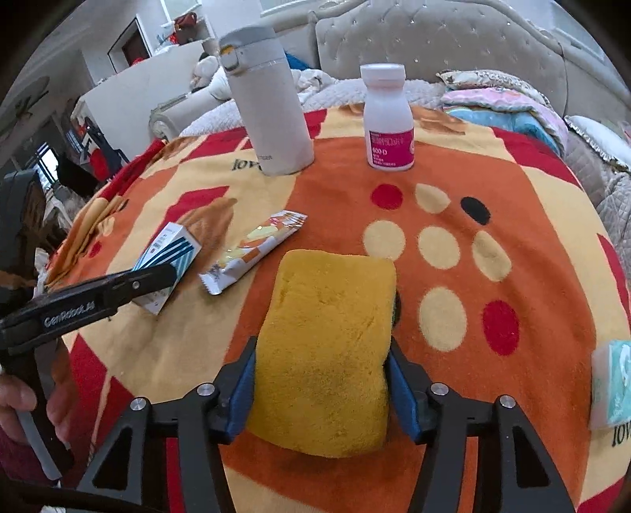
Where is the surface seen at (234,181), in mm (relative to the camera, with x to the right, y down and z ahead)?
(-102, -121, 268)

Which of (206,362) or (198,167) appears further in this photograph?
(198,167)

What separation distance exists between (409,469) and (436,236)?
150 mm

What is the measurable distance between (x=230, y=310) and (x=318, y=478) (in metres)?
0.122

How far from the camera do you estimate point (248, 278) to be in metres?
0.175

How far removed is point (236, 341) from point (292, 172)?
0.186 meters

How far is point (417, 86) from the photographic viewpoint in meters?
0.749

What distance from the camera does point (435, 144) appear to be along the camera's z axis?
0.766 feet

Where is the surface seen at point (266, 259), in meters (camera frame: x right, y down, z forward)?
(-0.039, -0.016, 0.181)

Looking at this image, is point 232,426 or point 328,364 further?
point 328,364

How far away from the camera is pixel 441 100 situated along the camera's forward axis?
0.584m

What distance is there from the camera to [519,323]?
0.359ft

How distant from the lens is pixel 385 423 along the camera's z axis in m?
0.086

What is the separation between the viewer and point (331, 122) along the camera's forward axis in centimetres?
31.4

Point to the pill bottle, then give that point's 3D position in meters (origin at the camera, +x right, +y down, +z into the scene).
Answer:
(389, 118), at (0.064, -0.144, 0.176)

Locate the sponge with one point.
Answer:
(327, 347)

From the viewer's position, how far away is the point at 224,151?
1.120 ft

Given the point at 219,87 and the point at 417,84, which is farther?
the point at 219,87

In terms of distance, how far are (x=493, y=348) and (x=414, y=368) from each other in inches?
2.54
